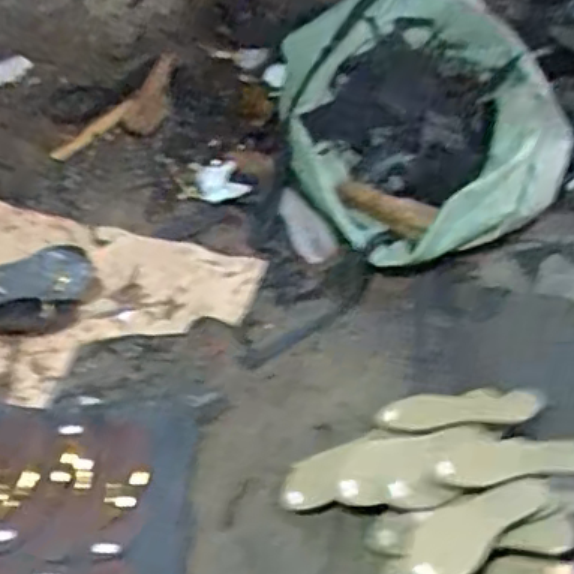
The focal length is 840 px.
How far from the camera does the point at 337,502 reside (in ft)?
4.062

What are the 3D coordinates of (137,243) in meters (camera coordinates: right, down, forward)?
(-0.292, -0.084, 1.629)

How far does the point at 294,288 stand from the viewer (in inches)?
61.05

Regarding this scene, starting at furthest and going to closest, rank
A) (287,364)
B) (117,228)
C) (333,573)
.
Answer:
(117,228), (287,364), (333,573)

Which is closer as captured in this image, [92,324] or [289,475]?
[289,475]

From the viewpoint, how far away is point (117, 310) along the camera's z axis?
1.511 metres

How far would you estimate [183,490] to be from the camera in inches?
50.53

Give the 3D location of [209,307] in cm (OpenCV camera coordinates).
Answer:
(-14.2, 3.8, 152.0)

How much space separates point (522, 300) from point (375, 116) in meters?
0.479

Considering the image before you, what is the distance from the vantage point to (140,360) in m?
1.451

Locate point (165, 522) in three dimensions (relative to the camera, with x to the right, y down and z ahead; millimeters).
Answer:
(-184, 357, 1252)

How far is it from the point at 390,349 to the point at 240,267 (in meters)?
0.330

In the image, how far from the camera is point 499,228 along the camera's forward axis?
1.540 meters

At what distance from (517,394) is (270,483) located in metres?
0.402

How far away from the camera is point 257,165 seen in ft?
5.824

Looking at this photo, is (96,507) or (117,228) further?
(117,228)

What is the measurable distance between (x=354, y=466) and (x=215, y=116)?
104.7 centimetres

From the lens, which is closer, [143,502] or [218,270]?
[143,502]

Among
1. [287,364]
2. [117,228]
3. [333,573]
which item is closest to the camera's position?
[333,573]

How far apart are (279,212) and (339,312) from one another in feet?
0.787

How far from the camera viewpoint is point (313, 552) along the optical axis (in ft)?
3.977

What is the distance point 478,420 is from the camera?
1.279 m

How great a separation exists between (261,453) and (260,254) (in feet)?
1.395
